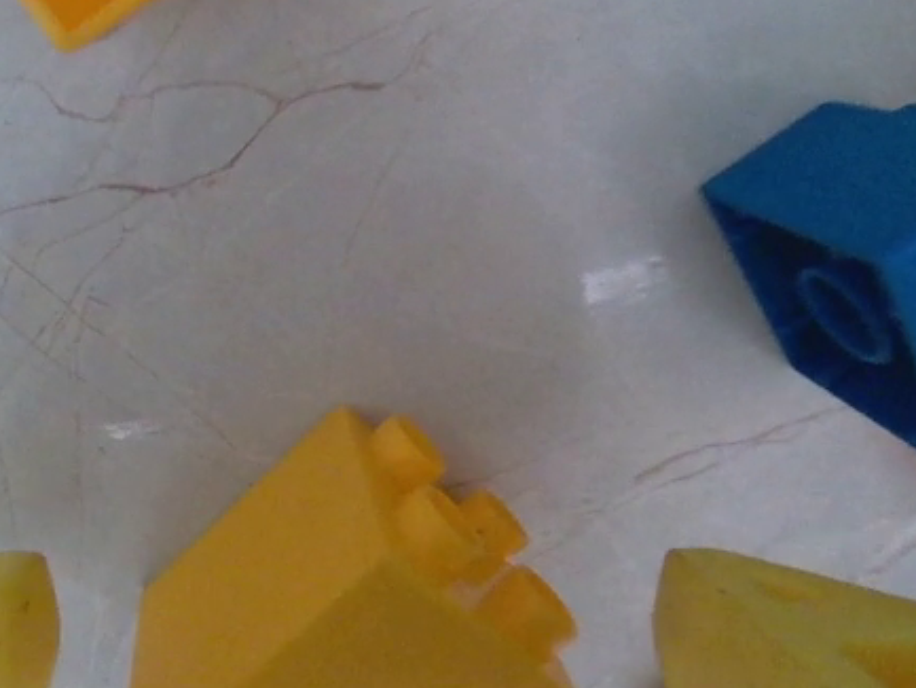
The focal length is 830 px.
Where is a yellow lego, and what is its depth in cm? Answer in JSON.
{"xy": [347, 636], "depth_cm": 8.0}
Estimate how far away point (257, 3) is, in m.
0.090
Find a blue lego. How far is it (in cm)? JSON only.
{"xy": [878, 229], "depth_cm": 7.9}
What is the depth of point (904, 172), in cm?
8.3
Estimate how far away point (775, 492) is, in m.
0.120
